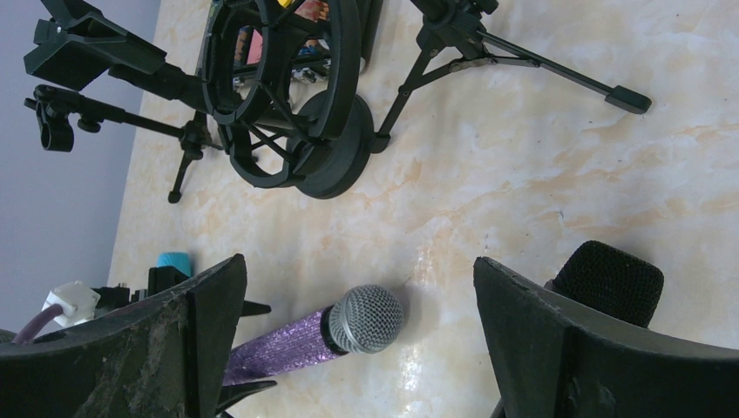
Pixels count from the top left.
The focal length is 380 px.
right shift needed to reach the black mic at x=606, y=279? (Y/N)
Y
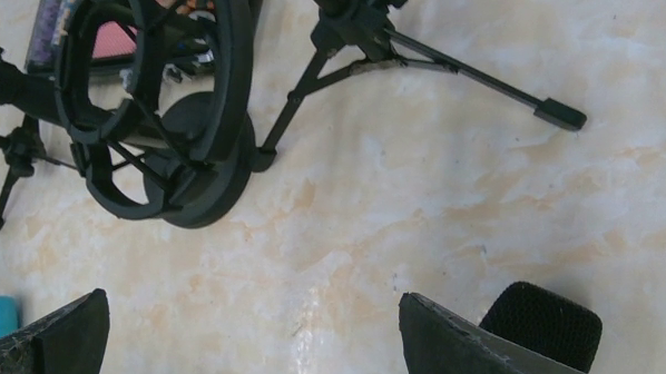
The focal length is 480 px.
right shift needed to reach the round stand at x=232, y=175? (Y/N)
N
